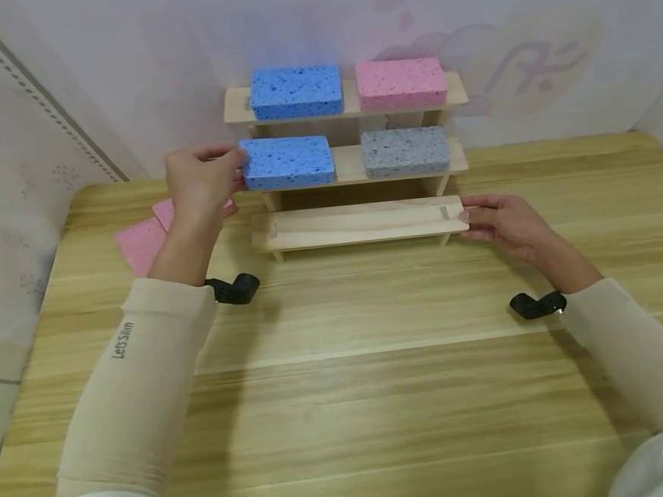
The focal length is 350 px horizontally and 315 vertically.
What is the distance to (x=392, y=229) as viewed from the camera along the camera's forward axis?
48.7cm

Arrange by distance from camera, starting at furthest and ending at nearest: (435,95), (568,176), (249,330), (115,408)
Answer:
(568,176)
(249,330)
(435,95)
(115,408)

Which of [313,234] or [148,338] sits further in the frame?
[313,234]

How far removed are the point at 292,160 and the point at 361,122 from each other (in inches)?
6.86

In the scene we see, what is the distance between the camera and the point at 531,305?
16.38 inches

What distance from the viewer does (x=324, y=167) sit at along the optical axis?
0.43 meters

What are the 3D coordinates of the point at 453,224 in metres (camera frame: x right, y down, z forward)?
(0.171, -0.038, 0.480)

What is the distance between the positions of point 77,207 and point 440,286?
0.57 metres

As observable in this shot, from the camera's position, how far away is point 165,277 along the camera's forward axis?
32.2cm

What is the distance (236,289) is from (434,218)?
28.4 centimetres

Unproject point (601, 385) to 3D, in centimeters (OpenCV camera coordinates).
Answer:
(33.6, 19.0, 40.7)

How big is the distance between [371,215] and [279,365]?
254mm

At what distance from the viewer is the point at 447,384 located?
425 mm

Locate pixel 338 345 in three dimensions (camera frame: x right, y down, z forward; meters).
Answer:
(0.010, 0.142, 0.463)

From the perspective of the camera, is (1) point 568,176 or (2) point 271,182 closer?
(2) point 271,182

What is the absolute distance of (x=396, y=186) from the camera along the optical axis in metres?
0.58

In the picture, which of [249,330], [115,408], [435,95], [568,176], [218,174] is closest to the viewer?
[115,408]

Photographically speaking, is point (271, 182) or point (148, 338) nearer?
point (148, 338)

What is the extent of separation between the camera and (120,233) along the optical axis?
0.54m

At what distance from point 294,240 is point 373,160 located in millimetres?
157

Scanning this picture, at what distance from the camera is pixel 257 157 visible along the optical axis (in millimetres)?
432

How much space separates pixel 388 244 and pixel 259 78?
28.5 cm

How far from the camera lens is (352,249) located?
0.51 m
